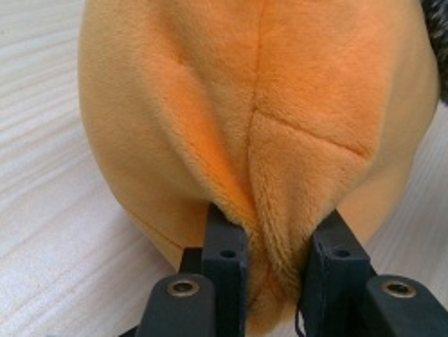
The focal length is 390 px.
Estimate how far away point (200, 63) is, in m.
0.086
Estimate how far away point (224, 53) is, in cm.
8.3
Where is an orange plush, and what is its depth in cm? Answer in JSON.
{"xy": [258, 96], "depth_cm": 8.2}
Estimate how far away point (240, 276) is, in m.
0.075
